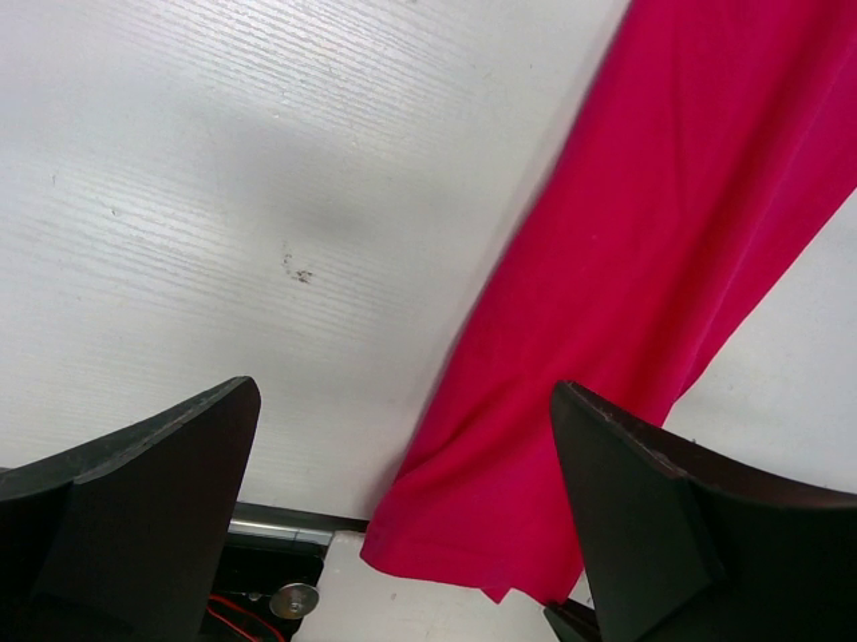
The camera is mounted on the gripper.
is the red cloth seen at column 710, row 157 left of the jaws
No.
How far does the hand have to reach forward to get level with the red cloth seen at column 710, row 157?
Roughly 16.3 centimeters ahead of the tips.
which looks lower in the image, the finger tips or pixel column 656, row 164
In the image, the finger tips appear lower than pixel column 656, row 164.
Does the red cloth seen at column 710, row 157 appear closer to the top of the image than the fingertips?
Yes.
